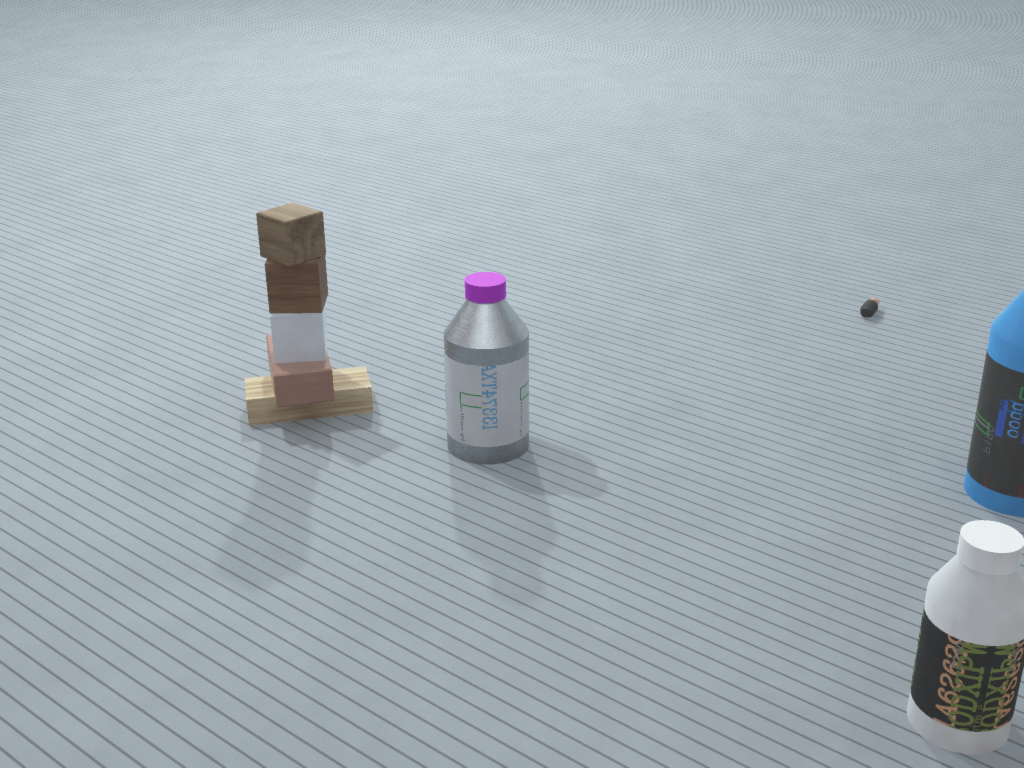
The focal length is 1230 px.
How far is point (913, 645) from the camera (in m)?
0.722
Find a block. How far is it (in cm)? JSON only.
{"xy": [344, 403], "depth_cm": 99.1}
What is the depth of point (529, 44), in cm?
245.8
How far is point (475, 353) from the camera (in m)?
0.882
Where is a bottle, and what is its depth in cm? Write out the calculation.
Location: (486, 375)
Opposite edges: (486, 272), (486, 464)
Size in the image = 464 - 272 = 192 px
Physical size: about 14.3 cm
Depth = focal length * physical size / size in the image = 1230 * 14.3 / 192 = 91.6 cm
